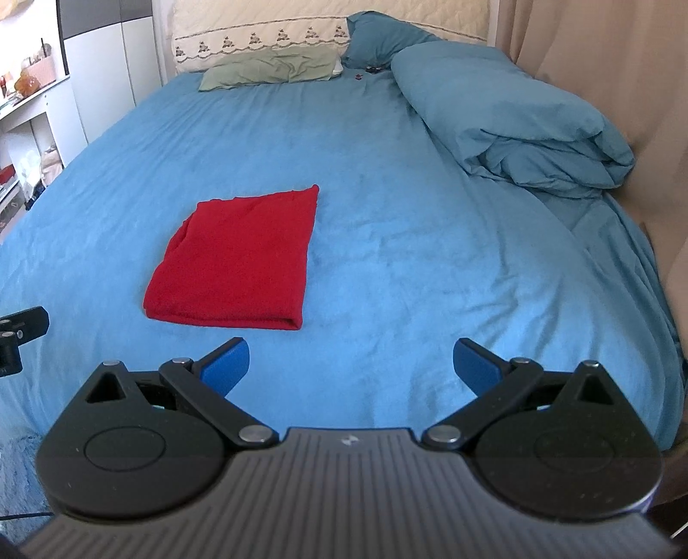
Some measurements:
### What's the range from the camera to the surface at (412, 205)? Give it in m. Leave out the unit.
0.607

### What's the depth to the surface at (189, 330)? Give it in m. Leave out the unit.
0.391

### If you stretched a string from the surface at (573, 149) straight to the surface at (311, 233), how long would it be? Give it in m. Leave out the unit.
0.659

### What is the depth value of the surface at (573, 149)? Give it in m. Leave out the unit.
0.594

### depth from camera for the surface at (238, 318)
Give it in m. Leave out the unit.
0.405

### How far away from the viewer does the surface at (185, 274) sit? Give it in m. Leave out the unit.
0.451

